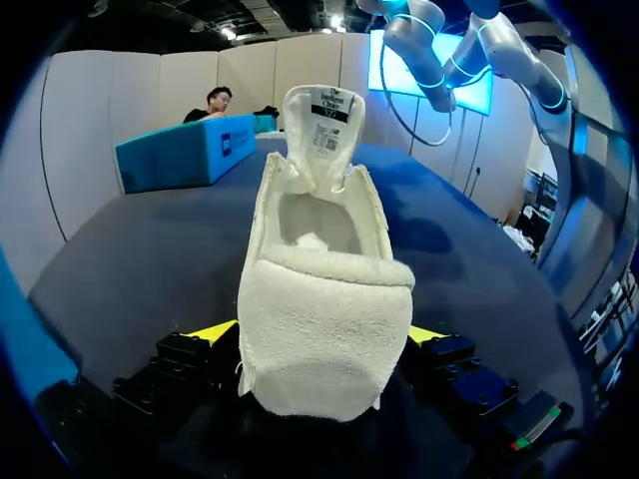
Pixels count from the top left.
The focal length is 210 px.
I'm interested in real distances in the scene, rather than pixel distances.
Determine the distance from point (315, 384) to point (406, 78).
193 centimeters

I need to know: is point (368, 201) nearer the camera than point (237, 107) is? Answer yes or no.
Yes

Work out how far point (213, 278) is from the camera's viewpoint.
19 centimeters

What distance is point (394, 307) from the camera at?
5 centimeters

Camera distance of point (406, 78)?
119 centimeters

